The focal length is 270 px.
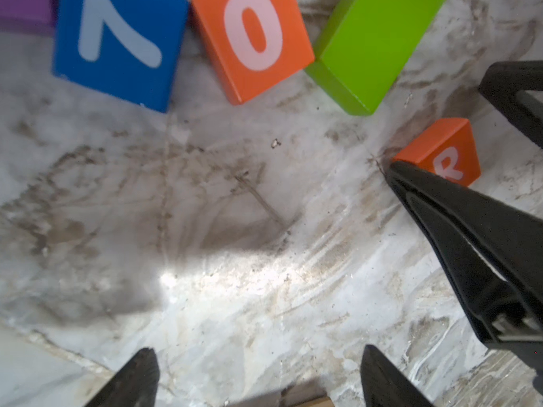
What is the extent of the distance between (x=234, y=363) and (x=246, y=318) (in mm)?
25

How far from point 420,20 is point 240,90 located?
68 mm

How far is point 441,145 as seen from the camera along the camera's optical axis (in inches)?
4.56

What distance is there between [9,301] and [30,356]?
0.024 meters

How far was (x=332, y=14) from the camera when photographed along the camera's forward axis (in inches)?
3.87

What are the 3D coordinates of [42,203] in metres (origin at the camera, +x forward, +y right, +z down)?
(0.086, -0.077, 0.000)

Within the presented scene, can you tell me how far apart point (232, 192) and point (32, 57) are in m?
0.072

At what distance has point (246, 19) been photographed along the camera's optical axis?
78mm

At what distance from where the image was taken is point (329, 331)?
0.147m

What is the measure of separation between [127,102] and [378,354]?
0.112 metres

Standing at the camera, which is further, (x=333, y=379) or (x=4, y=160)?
(x=333, y=379)

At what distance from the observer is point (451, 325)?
0.598 ft

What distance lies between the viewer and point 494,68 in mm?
120

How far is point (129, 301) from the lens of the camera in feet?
0.344

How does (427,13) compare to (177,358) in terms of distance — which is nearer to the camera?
(427,13)

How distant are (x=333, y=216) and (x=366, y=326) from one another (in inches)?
2.85

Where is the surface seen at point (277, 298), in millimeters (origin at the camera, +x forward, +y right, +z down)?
(129, 3, 43)

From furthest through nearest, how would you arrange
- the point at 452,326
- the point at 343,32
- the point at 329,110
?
the point at 452,326, the point at 329,110, the point at 343,32

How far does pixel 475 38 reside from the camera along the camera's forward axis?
4.90 inches

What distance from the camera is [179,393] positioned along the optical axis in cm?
12.6

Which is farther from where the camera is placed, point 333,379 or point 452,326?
point 452,326

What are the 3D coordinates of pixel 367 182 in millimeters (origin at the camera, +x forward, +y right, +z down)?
(127, 45, -9)

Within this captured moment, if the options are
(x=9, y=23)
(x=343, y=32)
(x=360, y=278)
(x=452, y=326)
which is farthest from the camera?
(x=452, y=326)
